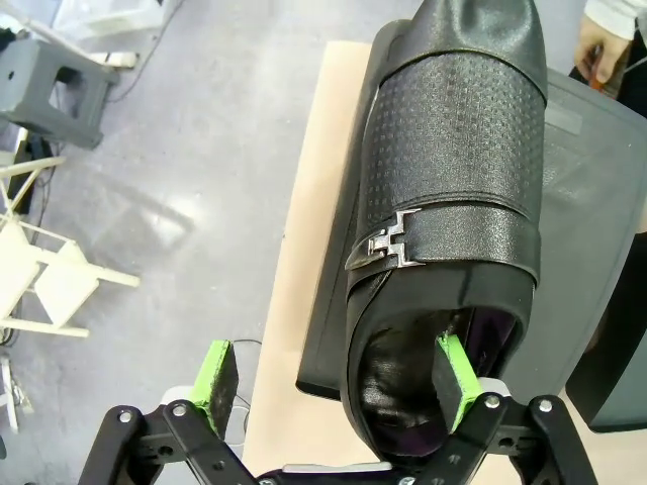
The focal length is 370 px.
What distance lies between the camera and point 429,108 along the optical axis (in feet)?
0.47

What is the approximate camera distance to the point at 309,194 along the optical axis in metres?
0.31

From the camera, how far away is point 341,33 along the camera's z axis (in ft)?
3.68

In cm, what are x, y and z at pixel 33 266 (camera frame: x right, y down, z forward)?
(-85.4, 6.4, 84.4)

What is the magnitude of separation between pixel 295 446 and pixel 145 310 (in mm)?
1115

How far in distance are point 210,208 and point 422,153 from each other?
1.13m

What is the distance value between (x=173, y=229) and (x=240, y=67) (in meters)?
0.62

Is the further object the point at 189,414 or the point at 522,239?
the point at 522,239

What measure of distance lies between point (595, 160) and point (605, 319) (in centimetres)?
18.3

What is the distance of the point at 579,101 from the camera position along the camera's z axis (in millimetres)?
174

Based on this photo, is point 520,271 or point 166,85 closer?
point 520,271

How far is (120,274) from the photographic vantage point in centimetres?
114.0

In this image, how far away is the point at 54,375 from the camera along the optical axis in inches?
51.85

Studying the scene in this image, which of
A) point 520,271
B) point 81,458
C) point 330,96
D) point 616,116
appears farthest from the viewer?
point 81,458

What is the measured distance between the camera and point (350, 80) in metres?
0.30

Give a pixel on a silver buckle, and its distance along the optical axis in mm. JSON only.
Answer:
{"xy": [389, 244], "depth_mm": 142}

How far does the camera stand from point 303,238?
0.31m

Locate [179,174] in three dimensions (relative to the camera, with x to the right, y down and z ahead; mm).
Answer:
(-497, -245, 1195)
